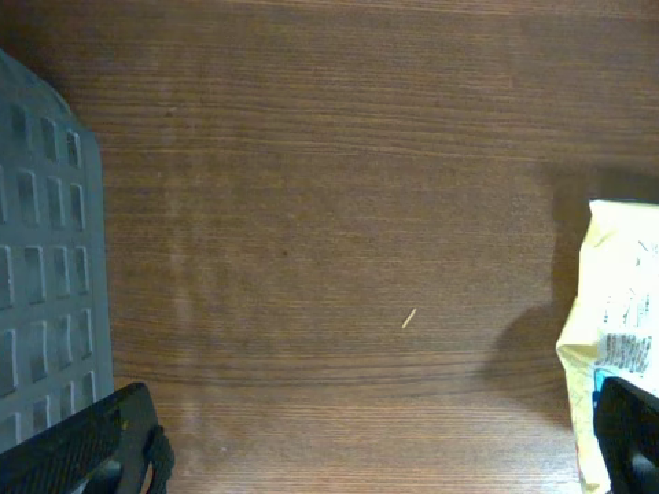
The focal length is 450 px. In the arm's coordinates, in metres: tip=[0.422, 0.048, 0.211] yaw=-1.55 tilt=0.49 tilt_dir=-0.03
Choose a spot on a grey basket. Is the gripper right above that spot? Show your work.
Grey basket: pixel (25, 351)
Where the gripper would land: (369, 305)
Gap right in the image ~ -0.158 m
Gap up in the image ~ -0.012 m
Image right, in the arm's axes = (cos(yaw), sin(yaw)) = (cos(-1.55), sin(-1.55)) = (0.021, -1.000)
Image up, in the arm's axes = (-sin(yaw), cos(yaw)) = (1.000, 0.021)
Move = gap right * image right + gap up * image up = -0.158 * (0.021, -1.000) + (-0.012) * (1.000, 0.021) = (-0.015, 0.158) m
Target = tip + move = (0.422, 0.048) + (-0.015, 0.158) = (0.407, 0.206) m
Length of the move = sqrt((-0.015)**2 + 0.158**2) = 0.159 m
Lined up (within 0.02 m)? 0.159 >= 0.02, so no
